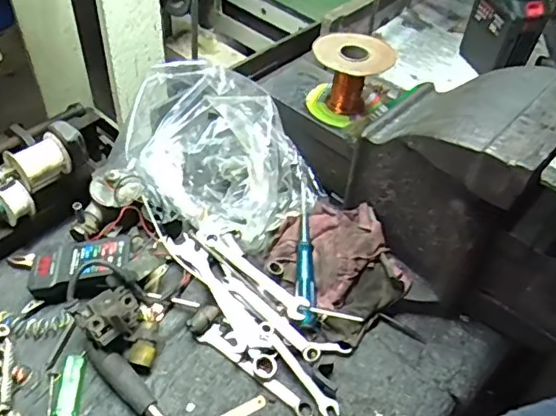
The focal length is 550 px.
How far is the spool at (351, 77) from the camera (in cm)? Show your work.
Opposite edges: (340, 32), (340, 128)
Real span ≈ 11.9 cm
Span in the image = 128 - 32 = 96 px
Distance from the camera = focal length × real span / span in the image = 550 × 11.9 / 96 = 68.2 cm
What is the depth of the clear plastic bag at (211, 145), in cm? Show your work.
Opposite edges: (125, 169), (312, 171)
Real span ≈ 25.0 cm
Span in the image = √((312 - 125)² + (171 - 169)²) = 187 px
Distance from the camera = focal length × real span / span in the image = 550 × 25.0 / 187 = 73.5 cm
